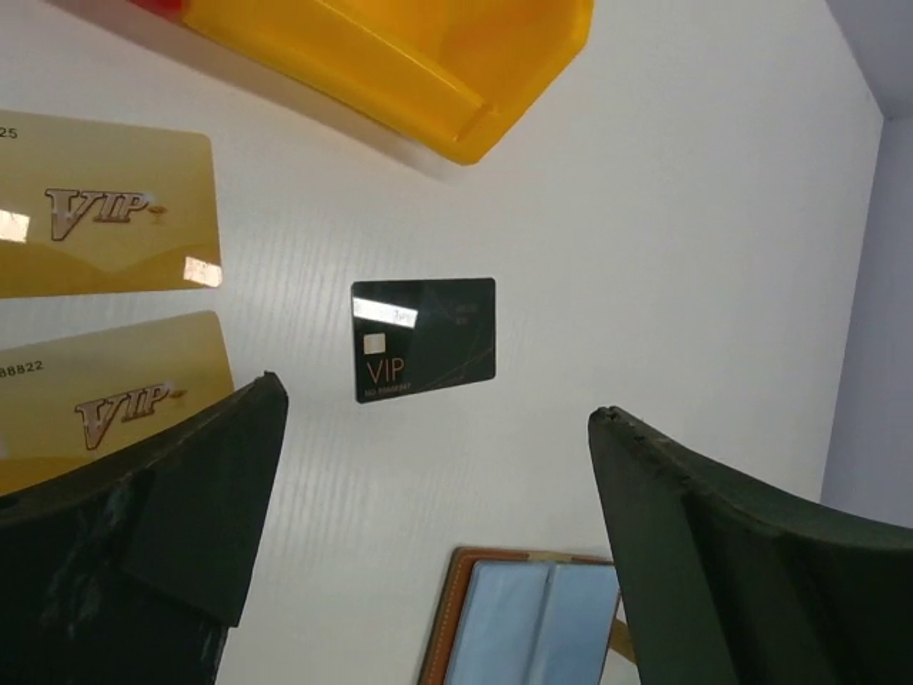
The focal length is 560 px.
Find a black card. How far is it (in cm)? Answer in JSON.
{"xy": [424, 338], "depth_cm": 26.7}
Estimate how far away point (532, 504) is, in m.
0.331
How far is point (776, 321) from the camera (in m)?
0.552
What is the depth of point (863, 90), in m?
0.658
